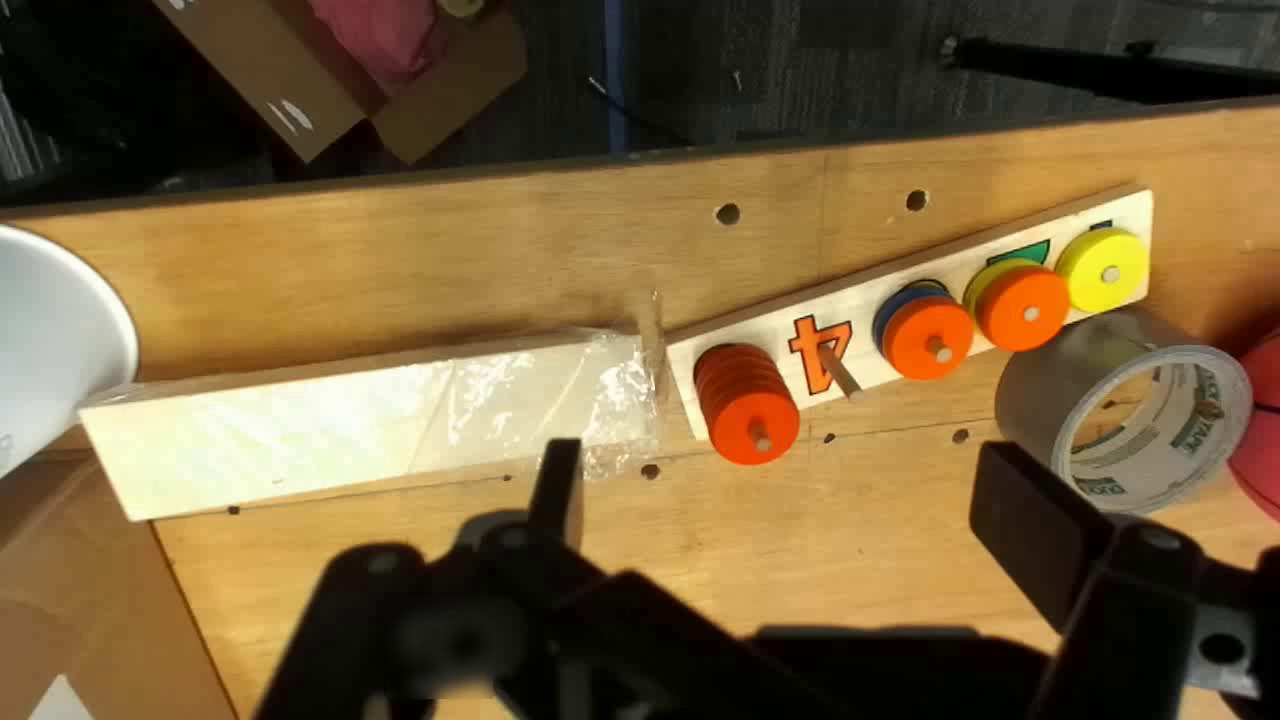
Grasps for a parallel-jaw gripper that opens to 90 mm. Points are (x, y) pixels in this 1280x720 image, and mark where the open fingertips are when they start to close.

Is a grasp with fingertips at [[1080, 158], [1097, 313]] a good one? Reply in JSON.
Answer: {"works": false, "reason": "off_balance"}

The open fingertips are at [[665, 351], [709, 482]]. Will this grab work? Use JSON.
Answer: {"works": false, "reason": "slips"}

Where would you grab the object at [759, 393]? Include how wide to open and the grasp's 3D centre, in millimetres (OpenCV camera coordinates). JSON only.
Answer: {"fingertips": [[862, 254], [899, 399]], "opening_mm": 77, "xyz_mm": [105, -15, 324]}

